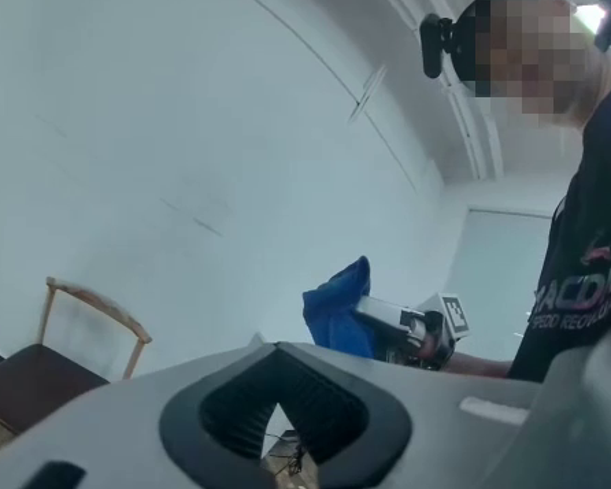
### Is the spot at (392, 219) more remote from the camera than the spot at (444, 155)? Yes or no?
No.

### Need depth of the spot at (186, 166) from the camera. Use m. A rough figure will do.
Approx. 0.68 metres.

### Estimate how far from the lens the spot at (276, 228) is. Use m. A rough figure will do.
Approx. 0.94 metres.

